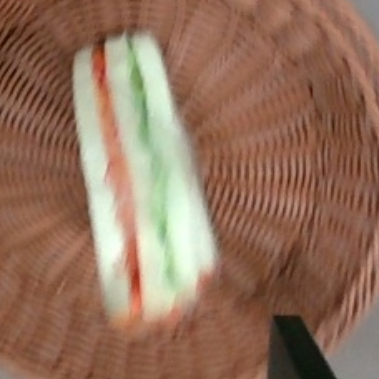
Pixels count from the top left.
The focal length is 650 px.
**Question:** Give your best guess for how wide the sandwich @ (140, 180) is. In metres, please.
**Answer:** 0.055

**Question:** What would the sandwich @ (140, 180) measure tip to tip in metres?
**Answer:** 0.150

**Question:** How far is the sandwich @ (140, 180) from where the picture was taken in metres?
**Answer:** 0.311

